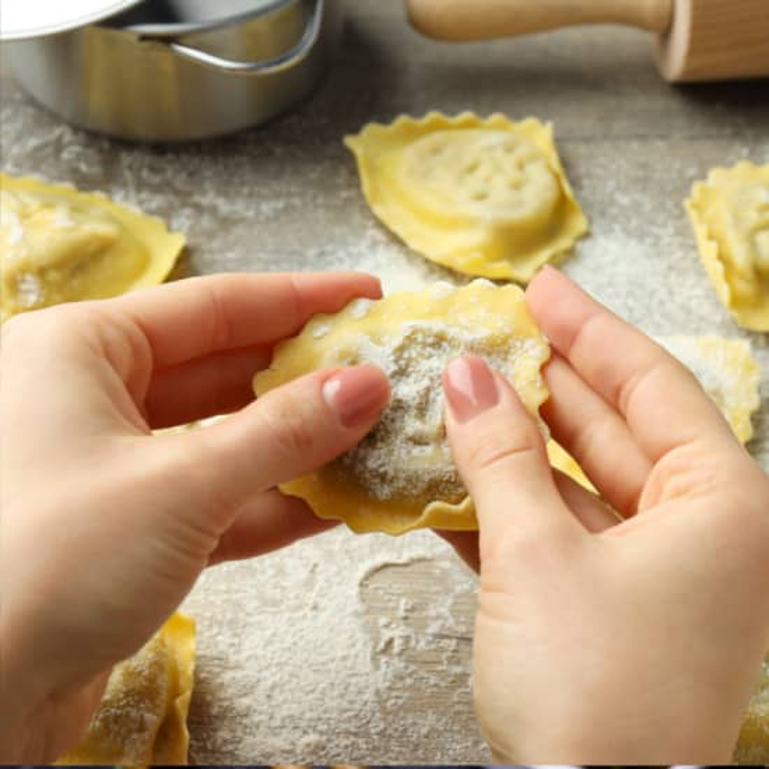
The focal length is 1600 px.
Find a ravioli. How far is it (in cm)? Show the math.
Pixel: (417, 401)
Edges: (339, 516), (481, 281)
Size in pixels = √((481 - 339)² + (516 - 281)²) = 275 px
Physical size ≈ 6.9 cm
Depth = focal length × physical size / size in pixels = 1600 × 6.9 / 275 = 40.1 cm
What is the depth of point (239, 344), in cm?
41.3
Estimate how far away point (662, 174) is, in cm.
55.9
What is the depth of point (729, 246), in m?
0.52
